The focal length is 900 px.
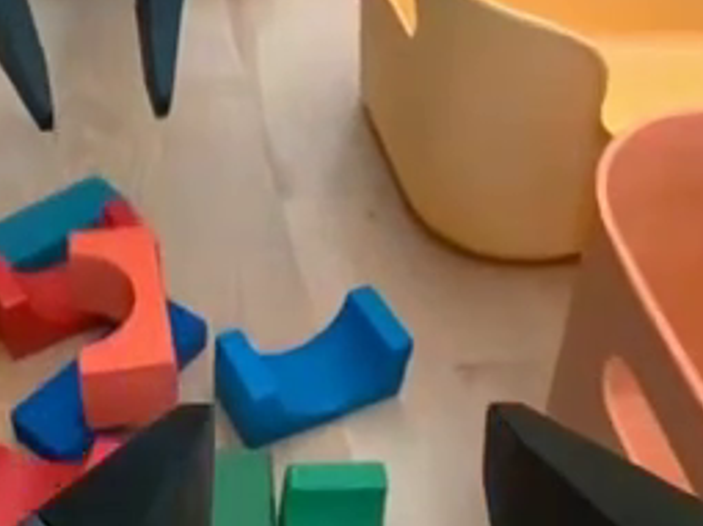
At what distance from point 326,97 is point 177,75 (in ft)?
0.246

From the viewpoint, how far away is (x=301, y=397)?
0.990 ft

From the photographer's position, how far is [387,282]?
0.359 m

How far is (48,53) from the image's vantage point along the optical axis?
441 millimetres

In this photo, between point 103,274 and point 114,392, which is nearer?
point 114,392

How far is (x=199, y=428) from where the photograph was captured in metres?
0.095

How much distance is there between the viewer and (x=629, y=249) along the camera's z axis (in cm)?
27.6

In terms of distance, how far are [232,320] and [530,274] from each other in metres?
0.125

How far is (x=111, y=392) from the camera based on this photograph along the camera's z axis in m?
0.263

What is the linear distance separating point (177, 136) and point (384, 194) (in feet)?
0.323

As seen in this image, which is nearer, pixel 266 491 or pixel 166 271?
pixel 266 491

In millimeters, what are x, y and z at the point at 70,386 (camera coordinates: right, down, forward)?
(-93, 41, 287)

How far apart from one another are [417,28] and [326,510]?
0.170 m

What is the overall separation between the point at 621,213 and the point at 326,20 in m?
0.277

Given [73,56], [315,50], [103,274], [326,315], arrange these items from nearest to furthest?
[103,274], [326,315], [73,56], [315,50]

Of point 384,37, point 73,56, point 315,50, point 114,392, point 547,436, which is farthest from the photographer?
point 315,50

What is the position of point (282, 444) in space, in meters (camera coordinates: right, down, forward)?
(-0.024, 0.061, 0.299)

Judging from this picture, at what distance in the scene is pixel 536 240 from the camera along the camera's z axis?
357mm

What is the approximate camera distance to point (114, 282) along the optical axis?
29.5cm

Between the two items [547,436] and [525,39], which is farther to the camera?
[525,39]

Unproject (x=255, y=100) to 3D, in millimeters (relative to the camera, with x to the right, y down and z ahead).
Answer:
(-48, -79, 434)

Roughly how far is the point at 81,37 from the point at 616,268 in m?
0.336

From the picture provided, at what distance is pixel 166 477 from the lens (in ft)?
0.265
